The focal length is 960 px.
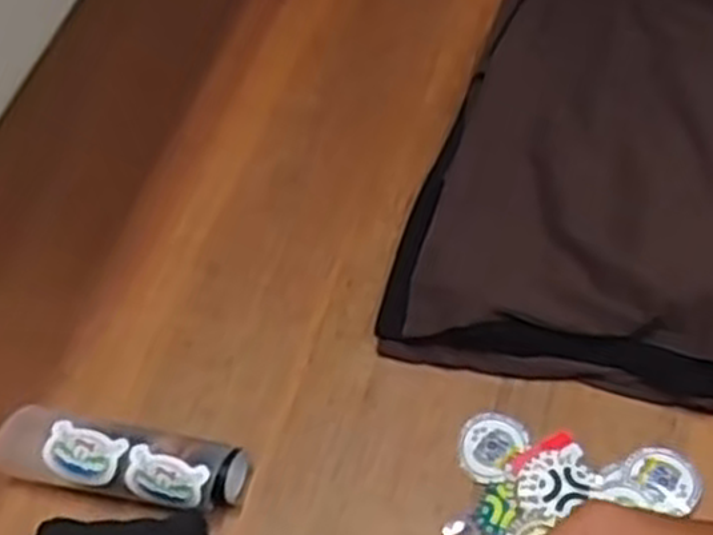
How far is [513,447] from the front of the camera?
2.579 ft

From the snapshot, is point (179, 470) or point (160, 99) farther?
point (160, 99)

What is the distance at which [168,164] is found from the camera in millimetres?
1066

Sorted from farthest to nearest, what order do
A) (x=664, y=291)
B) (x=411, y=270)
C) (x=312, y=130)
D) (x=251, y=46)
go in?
(x=251, y=46) → (x=312, y=130) → (x=411, y=270) → (x=664, y=291)

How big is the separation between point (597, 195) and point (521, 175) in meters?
0.075

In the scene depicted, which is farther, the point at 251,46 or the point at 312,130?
the point at 251,46

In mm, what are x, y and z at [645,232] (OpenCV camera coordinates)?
(265, -32, 859)

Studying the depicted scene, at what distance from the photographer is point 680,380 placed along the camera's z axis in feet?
2.532

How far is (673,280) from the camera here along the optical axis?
0.784 meters

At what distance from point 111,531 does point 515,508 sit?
318 millimetres

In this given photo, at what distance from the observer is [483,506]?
2.492 ft

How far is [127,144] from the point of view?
1085 millimetres

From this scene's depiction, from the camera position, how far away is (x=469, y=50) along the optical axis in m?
1.066

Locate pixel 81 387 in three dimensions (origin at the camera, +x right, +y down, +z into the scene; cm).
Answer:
(-23.1, 10.3, 88.1)

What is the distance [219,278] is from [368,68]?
283 millimetres

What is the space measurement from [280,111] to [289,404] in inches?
13.31

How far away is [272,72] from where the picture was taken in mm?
1082

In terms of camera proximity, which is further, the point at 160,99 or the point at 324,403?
the point at 160,99

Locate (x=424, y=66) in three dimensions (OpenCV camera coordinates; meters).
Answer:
(0.074, -0.217, 1.043)

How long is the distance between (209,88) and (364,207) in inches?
10.20

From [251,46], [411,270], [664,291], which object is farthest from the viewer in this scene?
[251,46]

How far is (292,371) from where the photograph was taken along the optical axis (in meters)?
0.873

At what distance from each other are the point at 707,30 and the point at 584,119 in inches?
7.10
